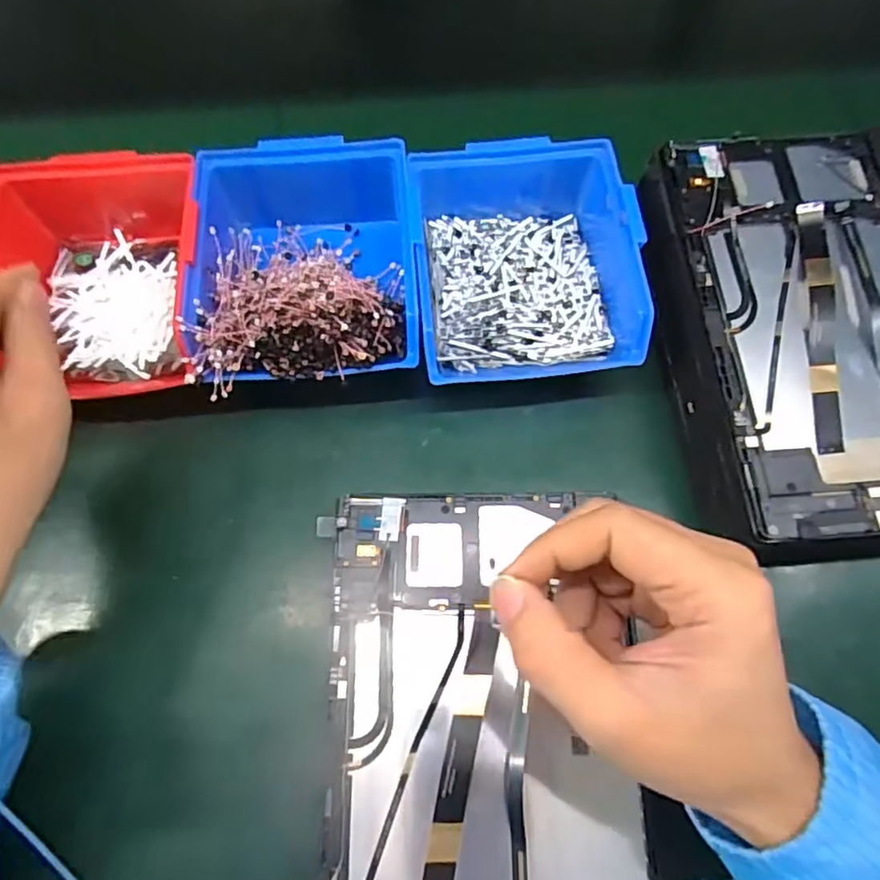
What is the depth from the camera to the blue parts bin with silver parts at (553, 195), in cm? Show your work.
Opposite edges: (530, 138), (530, 379)
Real size across the line of sight ≈ 14.5 cm
Size in pixels = 379 - 138 = 241 px
Focal length ≈ 620 px
Distance from the camera = focal length · real size / size in pixels = 620 · 14.5 / 241 = 37.3 cm
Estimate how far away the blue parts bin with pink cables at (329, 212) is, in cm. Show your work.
Opposite edges: (183, 273), (416, 273)
Real size across the line of sight ≈ 13.9 cm
Size in pixels = 416 - 183 = 233 px
Distance from the camera = focal length · real size / size in pixels = 620 · 13.9 / 233 = 37.0 cm
